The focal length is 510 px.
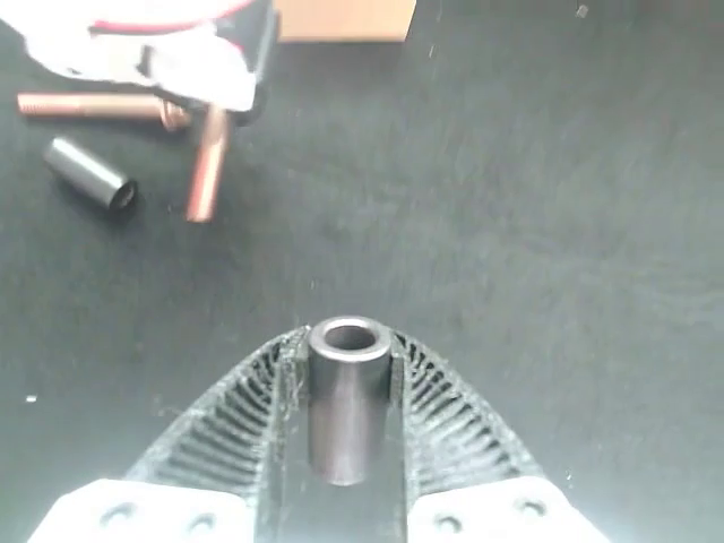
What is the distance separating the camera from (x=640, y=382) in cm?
24.9

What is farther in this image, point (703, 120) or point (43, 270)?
point (703, 120)

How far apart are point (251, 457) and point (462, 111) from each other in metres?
0.213

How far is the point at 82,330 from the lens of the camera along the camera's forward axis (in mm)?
221

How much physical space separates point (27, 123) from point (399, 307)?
0.189 m

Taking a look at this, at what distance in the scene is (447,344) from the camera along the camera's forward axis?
239 mm

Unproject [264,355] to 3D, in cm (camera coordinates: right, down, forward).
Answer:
(-2.5, 1.9, 11.7)

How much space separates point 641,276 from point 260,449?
0.228 meters

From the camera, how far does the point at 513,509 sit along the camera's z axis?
0.076m

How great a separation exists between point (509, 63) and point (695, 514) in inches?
9.39

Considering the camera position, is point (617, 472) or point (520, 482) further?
point (617, 472)

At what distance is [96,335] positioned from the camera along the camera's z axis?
222 mm

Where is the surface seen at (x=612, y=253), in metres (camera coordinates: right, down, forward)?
(0.120, -0.009, 0.256)

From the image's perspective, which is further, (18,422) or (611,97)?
(611,97)

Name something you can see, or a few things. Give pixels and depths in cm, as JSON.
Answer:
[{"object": "loose sleeve", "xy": [92, 172], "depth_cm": 21.7}, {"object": "grey sleeve", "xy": [345, 408], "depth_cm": 12.1}]

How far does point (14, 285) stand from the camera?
0.724 feet

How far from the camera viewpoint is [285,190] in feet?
0.788

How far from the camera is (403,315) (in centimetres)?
23.9
